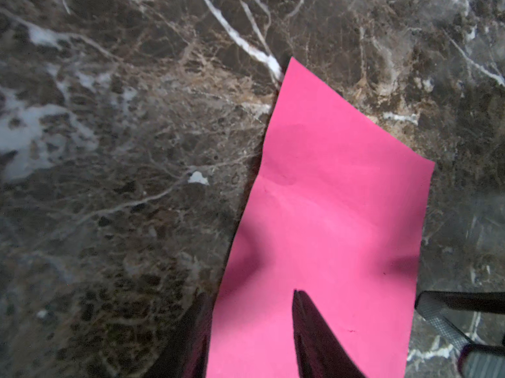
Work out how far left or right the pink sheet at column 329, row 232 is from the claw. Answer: 4.9cm to the right
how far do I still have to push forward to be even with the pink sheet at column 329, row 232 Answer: 4.2cm
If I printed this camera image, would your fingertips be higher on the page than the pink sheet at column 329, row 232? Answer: no
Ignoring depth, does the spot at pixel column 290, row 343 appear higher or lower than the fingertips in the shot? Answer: lower
